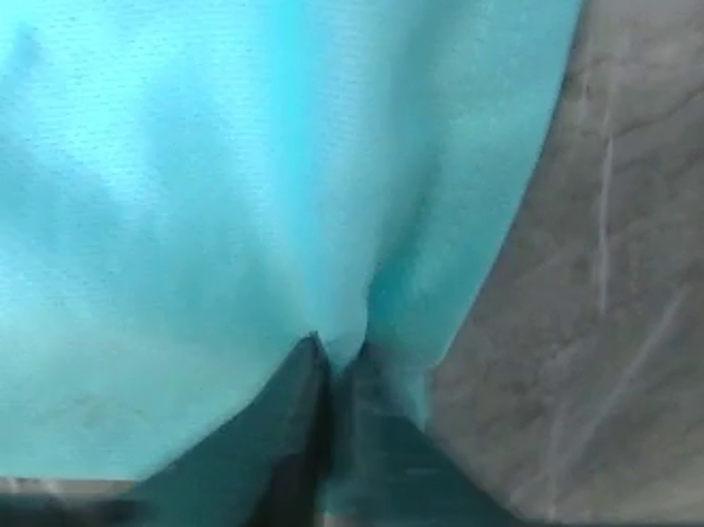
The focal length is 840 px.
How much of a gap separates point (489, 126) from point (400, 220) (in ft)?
0.070

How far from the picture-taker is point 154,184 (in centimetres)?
13.7

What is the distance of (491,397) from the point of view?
0.155 meters

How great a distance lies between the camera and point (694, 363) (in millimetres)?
152

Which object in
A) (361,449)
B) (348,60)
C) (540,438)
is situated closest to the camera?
(361,449)

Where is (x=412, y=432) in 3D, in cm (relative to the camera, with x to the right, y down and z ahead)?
(0.7, 2.0, 10.0)

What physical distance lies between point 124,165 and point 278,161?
0.025 meters

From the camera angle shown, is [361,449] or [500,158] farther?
[500,158]

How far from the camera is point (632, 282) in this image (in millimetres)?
147

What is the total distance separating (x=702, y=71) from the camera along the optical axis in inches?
5.31

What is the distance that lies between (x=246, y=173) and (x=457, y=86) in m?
0.037

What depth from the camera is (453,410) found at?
156 mm

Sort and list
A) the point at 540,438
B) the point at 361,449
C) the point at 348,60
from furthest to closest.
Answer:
the point at 540,438 > the point at 348,60 > the point at 361,449

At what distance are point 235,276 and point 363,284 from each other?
0.022m

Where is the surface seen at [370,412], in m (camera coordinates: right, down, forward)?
(0.002, 0.019, 0.107)

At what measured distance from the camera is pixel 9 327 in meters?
0.146

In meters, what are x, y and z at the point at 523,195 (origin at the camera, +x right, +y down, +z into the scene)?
(0.029, -0.012, 0.142)

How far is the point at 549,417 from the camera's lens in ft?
0.513

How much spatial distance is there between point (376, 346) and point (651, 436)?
0.188 ft

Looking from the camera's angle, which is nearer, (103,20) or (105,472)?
(103,20)

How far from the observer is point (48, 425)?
6.08 inches

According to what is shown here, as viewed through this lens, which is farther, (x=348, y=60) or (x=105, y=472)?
(x=105, y=472)
